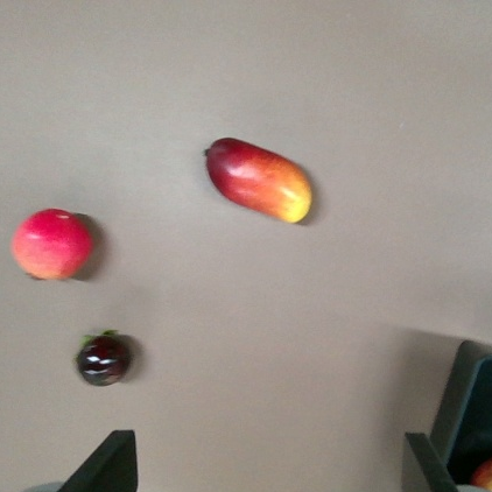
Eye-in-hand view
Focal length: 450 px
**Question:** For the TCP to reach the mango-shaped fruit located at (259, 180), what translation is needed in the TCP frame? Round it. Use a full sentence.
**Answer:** Using the gripper's own axes, the move from the fingertips to the mango-shaped fruit located at (259, 180) is 3 cm to the left, 14 cm up and 30 cm forward.

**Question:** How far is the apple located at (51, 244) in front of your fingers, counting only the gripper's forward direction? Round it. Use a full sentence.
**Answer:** In the gripper's forward direction, the gap from the tips to the apple located at (51, 244) measures 32 cm.

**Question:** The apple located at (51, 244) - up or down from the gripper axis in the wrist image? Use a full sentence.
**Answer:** From the wrist cam's viewpoint, getting the tool on the apple located at (51, 244) means going up.

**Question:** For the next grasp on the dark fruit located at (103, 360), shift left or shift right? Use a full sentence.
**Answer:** Relative to my fingers, the dark fruit located at (103, 360) is on my left.

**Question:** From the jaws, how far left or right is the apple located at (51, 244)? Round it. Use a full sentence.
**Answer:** The side-to-side move that centers the gripper on the apple located at (51, 244) is 25 cm to the left.

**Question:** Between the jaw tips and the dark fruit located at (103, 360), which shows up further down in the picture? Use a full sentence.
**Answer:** The jaw tips are further down in the picture.

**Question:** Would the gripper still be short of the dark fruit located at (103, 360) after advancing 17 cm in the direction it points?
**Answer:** yes

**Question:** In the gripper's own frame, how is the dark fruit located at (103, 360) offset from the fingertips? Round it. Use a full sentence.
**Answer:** Shift 21 cm to the left, 5 cm down and 34 cm forward.

